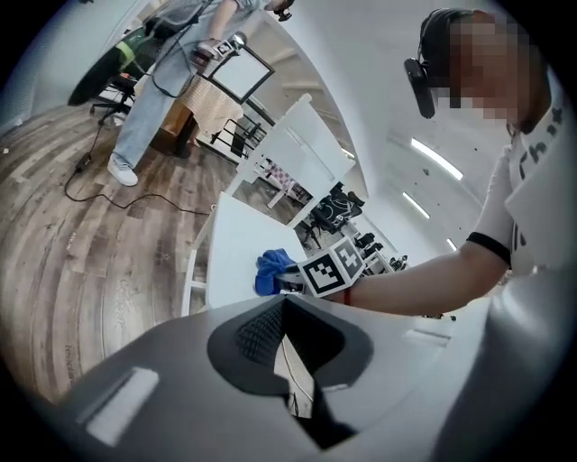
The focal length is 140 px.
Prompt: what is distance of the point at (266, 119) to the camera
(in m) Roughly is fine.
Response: 1.91 metres.

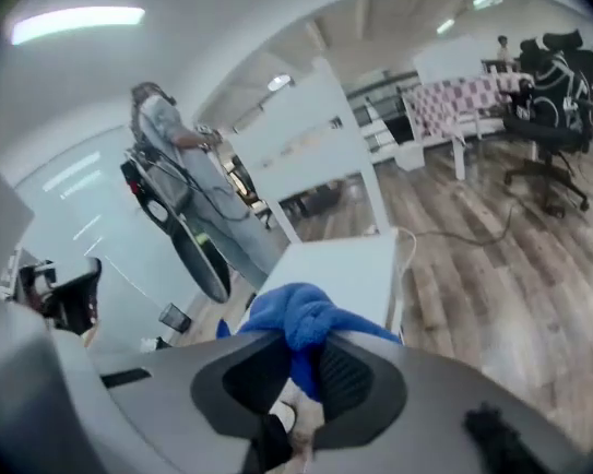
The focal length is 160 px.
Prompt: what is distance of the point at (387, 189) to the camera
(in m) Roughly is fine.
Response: 1.43 metres.

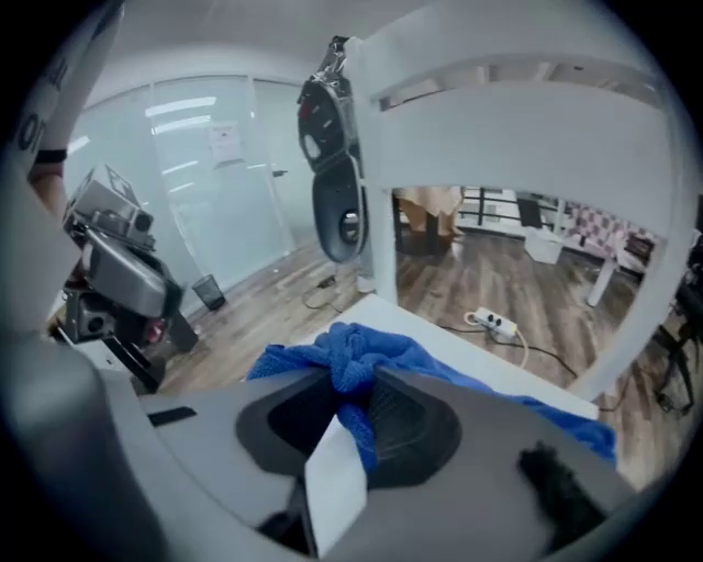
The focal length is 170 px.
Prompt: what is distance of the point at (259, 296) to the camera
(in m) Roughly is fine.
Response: 1.29 metres.

